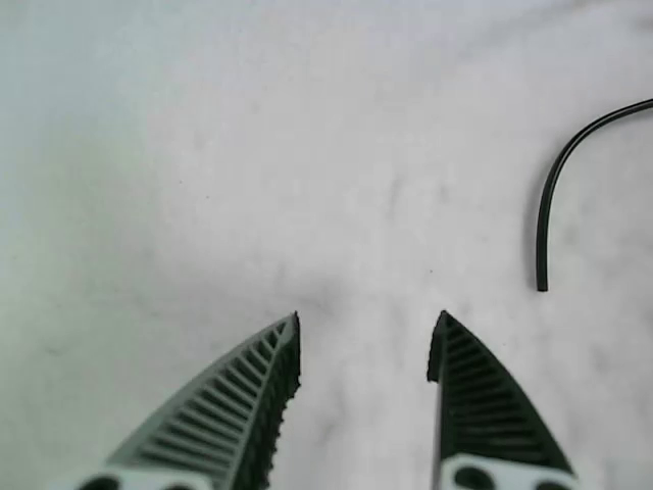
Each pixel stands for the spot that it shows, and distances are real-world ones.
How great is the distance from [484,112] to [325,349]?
0.329ft

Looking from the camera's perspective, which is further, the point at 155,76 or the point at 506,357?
the point at 155,76

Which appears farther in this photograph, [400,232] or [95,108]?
[95,108]

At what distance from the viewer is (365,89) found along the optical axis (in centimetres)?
17.2

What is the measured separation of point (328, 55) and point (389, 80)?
0.083 ft

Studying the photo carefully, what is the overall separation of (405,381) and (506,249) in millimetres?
56

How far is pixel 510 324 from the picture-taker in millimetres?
154

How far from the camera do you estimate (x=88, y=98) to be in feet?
0.606

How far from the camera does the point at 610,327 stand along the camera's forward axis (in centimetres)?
15.0

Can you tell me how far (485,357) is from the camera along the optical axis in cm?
11.2

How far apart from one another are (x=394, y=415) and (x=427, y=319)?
0.110ft

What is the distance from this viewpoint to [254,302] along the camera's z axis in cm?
16.3

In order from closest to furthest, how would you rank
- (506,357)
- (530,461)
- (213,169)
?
(530,461)
(506,357)
(213,169)

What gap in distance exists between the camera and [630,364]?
0.485 ft

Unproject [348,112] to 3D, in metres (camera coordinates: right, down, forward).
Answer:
(0.012, -0.047, 0.171)

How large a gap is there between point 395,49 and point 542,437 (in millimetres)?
138

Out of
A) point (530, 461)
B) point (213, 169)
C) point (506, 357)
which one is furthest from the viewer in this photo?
point (213, 169)

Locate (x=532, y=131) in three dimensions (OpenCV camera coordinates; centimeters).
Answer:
(7.5, -3.8, 16.3)

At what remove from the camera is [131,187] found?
176 millimetres

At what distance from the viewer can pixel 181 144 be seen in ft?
0.579

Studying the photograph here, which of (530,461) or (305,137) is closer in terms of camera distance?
(530,461)

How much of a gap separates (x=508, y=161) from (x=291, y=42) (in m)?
0.092

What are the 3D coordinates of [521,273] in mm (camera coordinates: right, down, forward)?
(69, 11, 156)
